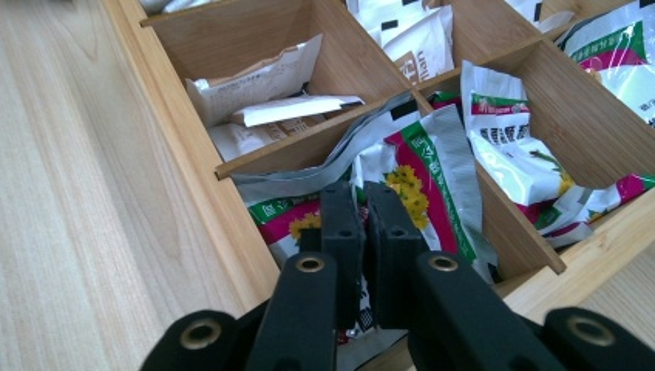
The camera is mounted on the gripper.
Give an estimate of the distance between the point at (164, 320) and the silver packet @ (437, 175). Use centimetres. about 12.8cm
How far away from the viewer does the point at (609, 302) sit? Use centimetres. about 16.9cm
6cm: is the silver packet @ (437, 175) farther than that from the camera? yes
